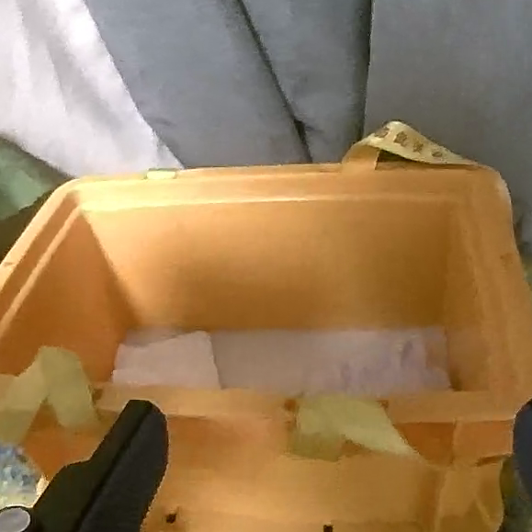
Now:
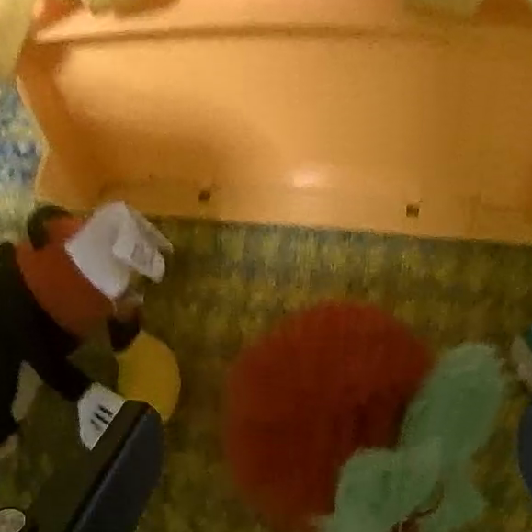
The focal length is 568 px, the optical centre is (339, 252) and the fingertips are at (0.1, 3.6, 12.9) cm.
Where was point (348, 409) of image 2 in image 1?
out of view
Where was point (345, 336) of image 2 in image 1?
out of view
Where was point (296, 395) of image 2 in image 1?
out of view
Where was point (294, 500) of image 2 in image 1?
out of view
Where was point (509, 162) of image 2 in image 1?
[396, 497]
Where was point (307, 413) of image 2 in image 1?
out of view
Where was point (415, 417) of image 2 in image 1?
out of view
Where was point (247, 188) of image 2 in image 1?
[203, 515]
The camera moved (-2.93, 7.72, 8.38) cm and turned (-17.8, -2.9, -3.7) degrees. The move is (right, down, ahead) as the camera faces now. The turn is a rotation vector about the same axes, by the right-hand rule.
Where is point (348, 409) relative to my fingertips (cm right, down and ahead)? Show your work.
Same point in image 1: out of view, so can't triangulate
Depth ≈ 14.8 cm
Right of the camera = (x − centre x) × depth / focal length = (348 − 339) × 14.8 / 568 = 0.2 cm
Down from the camera = (y − centre y) × depth / focal length = (409 − 252) × 14.8 / 568 = 4.1 cm
From the fingertips = (right, down, depth) − fingertips = (0.2, 4.1, 14.8) − (0.1, 3.6, 12.9) = (0.1, 0.5, 1.9) cm
Would the fingertips close on that exact spot? no
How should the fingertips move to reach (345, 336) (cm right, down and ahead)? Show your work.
Same point in image 1: out of view, so can't triangulate
Depth ≈ 16.5 cm
Right of the camera = (x − centre x) × depth / focal length = (345 − 339) × 16.5 / 568 = 0.2 cm
Down from the camera = (y − centre y) × depth / focal length = (336 − 252) × 16.5 / 568 = 2.4 cm
From the fingertips = (right, down, depth) − fingertips = (0.2, 2.4, 16.5) − (0.1, 3.6, 12.9) = (0.1, -1.2, 3.6) cm
Would the fingertips close on that exact spot? no
